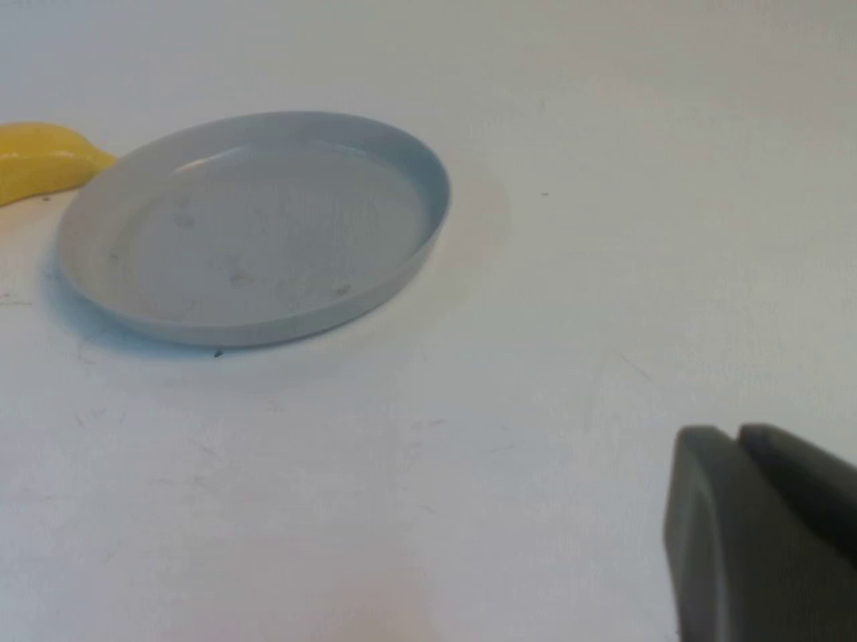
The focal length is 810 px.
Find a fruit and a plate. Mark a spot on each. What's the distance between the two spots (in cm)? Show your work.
Fruit: pixel (46, 157), depth ≈ 44.1 cm
Plate: pixel (263, 228), depth ≈ 42.2 cm
Offset in the image plane ≈ 12.6 cm
Depth offset = 44.1 - 42.2 = 1.9 cm
Total distance = √(offset in the image plane² + depth offset²) = √(12.6² + 1.9²) = 12.7 cm
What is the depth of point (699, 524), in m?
0.090
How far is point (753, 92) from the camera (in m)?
0.526
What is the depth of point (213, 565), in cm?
27.5
